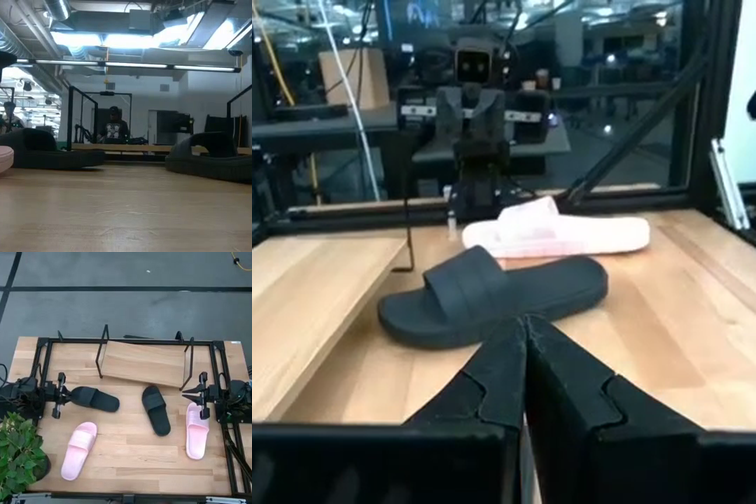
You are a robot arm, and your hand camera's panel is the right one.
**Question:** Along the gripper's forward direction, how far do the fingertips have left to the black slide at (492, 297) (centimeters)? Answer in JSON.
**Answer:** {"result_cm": 28.3}

